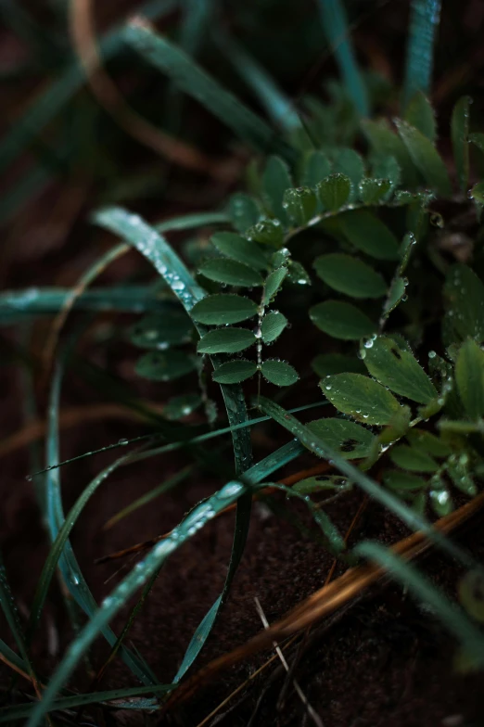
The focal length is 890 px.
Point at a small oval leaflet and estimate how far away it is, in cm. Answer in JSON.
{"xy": [461, 140], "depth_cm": 17.1}
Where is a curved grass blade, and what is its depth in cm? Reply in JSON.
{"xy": [229, 391], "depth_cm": 16.9}
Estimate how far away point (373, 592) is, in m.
0.154
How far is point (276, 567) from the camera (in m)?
0.169
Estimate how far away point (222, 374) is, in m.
0.167
